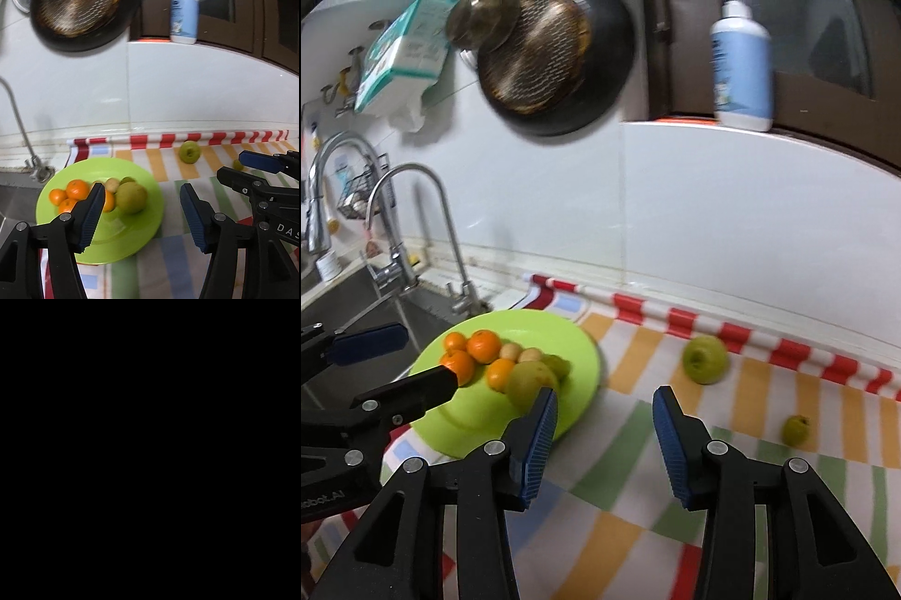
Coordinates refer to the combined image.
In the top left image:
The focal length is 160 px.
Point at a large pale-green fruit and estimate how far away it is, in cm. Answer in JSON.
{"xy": [131, 197], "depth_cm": 22.1}
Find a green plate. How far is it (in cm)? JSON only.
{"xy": [123, 239], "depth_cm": 19.5}
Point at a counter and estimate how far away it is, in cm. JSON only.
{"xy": [170, 268], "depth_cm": 16.8}
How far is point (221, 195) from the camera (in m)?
0.268
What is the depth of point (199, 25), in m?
0.299
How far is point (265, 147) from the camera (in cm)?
38.9
